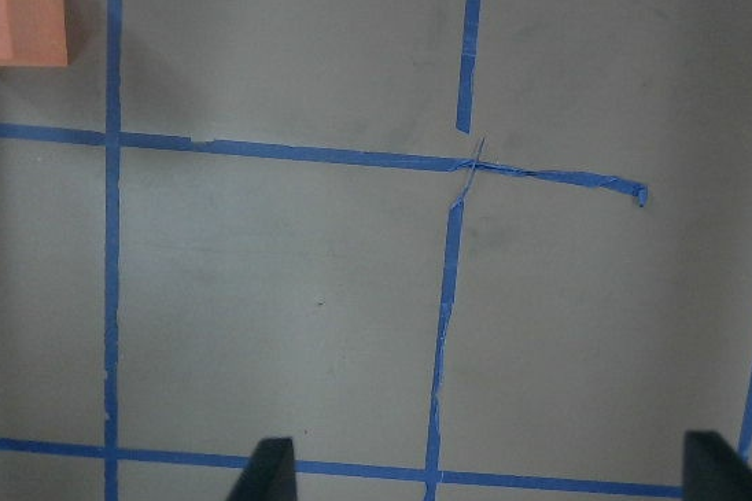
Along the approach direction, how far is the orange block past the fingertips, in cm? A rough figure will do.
26 cm in the pointing direction.
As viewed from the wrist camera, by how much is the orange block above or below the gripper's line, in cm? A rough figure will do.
Roughly 16 cm up.
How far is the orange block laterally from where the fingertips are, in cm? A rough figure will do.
Close to 27 cm to the left.
